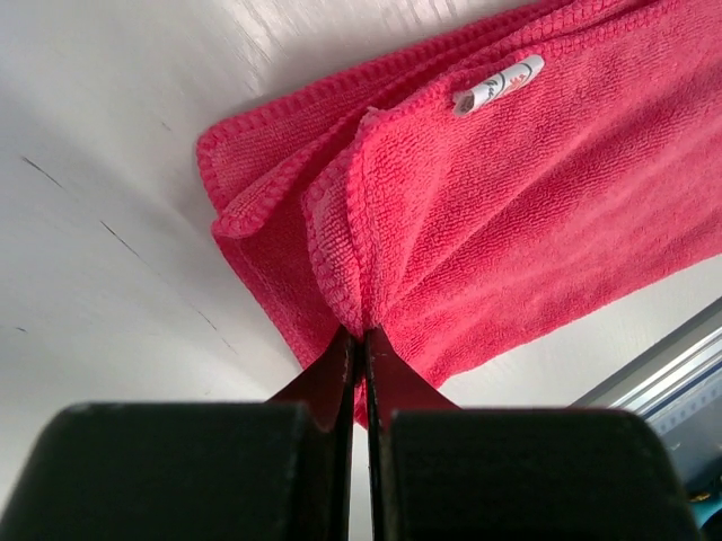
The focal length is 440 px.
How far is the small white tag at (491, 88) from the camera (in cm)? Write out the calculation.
Real size ≈ 3.0 cm
Edges: (455, 107), (544, 62)
Size in the image = sqrt((544 - 455)^2 + (107 - 62)^2) = 100 px
Distance from the camera = focal length * real size / size in the image = 440 * 3.0 / 100 = 13.2 cm
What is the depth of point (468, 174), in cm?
14.0
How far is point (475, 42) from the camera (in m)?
0.131
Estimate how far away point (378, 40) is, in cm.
12.6
